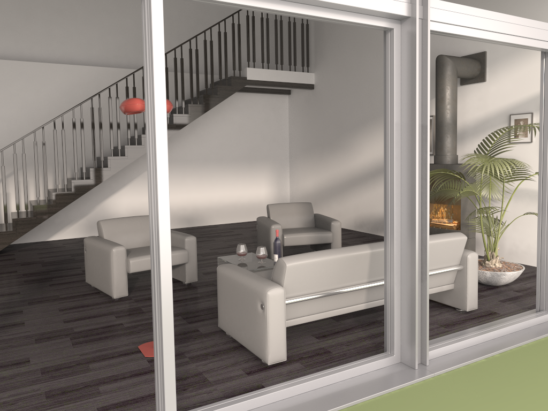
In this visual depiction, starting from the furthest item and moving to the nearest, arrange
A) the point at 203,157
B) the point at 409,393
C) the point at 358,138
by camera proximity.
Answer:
1. the point at 203,157
2. the point at 358,138
3. the point at 409,393

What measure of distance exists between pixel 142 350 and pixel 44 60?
7269 mm

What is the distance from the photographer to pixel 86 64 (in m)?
9.20

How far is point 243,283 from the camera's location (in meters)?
3.32

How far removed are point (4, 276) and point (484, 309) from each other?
17.3ft

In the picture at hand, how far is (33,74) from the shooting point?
25.8ft

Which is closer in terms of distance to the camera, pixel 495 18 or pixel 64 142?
pixel 495 18

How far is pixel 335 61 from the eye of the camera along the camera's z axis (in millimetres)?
8837

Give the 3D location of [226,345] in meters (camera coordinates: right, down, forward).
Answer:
(-0.35, 1.17, 3.50)

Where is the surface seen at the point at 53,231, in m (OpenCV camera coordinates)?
(-3.78, 0.77, 8.13)

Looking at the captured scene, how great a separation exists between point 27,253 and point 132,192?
87.9 inches

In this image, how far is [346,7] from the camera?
2679mm

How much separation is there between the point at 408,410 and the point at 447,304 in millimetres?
1851

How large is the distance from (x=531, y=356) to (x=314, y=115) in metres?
6.86

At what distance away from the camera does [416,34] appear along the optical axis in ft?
9.39

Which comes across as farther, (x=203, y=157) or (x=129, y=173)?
(x=203, y=157)

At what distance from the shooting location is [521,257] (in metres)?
5.83

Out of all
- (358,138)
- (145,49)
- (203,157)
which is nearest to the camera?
(145,49)

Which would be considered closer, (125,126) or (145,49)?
(145,49)

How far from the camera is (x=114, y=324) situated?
157 inches

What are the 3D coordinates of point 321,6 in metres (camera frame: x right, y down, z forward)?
(0.27, -1.01, 2.65)

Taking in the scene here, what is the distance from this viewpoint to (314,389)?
277 cm

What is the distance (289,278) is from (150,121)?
1.48 meters
